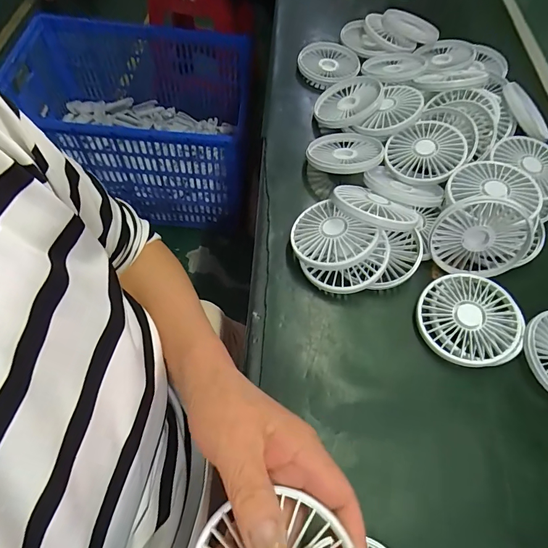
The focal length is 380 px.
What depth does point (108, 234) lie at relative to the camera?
29.0 centimetres

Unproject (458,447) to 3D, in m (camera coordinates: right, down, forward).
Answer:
(0.150, 0.141, 0.306)

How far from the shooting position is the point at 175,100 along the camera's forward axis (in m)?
1.211

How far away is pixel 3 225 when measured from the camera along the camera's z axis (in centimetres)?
18.8

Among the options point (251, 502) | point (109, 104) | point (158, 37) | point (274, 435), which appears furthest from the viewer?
point (109, 104)

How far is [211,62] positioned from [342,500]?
1249 mm

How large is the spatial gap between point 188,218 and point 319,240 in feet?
2.918

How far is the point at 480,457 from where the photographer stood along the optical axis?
305 mm

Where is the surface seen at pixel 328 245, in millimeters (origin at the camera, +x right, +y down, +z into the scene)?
(54, -28, 371)

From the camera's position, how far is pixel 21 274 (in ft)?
0.620

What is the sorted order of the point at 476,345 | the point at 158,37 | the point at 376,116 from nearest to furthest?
the point at 476,345 < the point at 376,116 < the point at 158,37

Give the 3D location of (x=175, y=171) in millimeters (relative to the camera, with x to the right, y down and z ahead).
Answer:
(-263, -275, 1007)

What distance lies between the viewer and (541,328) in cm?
35.5

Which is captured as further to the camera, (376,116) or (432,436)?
(376,116)

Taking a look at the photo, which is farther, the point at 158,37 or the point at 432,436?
the point at 158,37

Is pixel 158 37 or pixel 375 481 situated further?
pixel 158 37

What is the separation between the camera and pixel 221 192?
3.538 ft

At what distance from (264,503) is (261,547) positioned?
17 mm

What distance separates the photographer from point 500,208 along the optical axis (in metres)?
0.349

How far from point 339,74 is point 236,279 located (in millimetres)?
808

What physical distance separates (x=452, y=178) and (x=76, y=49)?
3.835 ft

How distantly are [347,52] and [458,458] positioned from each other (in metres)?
0.540

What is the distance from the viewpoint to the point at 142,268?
1.098 feet
